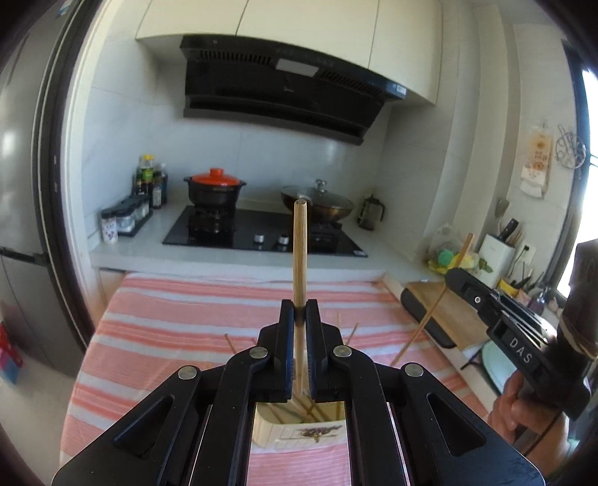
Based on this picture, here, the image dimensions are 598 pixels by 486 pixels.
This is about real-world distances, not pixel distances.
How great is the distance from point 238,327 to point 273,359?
0.464m

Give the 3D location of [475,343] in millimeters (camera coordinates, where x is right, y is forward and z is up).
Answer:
(485, 448, -260)

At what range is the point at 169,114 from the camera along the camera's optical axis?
85.2 cm

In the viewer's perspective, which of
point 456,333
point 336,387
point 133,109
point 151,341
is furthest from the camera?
point 133,109

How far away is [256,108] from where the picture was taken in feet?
2.865

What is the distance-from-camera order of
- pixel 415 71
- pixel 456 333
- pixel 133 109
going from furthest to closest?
pixel 415 71 > pixel 133 109 > pixel 456 333

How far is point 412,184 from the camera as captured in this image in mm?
969

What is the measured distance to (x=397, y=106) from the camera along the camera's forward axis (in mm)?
1032

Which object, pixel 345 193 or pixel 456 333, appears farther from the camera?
pixel 345 193

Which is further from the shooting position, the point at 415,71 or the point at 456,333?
the point at 415,71

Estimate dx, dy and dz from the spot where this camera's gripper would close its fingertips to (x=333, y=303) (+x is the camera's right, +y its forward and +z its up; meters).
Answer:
(0.107, 0.529, -0.131)

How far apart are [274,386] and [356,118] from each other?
1.130 m

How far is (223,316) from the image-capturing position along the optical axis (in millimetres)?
519

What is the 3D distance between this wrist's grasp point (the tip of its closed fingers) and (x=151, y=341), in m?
0.433

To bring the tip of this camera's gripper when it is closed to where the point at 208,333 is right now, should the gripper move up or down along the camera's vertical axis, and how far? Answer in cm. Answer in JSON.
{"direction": "down", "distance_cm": 15.6}

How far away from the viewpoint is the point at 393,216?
1.101m

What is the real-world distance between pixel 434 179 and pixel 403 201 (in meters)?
0.217

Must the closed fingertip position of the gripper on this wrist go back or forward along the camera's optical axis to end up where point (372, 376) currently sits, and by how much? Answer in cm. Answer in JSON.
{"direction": "back", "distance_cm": 6.8}

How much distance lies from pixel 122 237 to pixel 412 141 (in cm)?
131.2

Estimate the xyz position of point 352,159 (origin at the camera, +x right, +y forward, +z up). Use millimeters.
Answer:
(304, 1185, 487)

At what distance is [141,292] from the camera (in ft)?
1.663

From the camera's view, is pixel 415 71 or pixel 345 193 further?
pixel 345 193

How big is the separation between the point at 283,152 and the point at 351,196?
0.460 metres

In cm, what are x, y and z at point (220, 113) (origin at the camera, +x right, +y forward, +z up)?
(-33.5, 85.1, 58.7)

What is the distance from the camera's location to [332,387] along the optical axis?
65mm

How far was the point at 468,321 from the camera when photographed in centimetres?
53.5

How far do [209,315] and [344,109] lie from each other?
3.204 ft
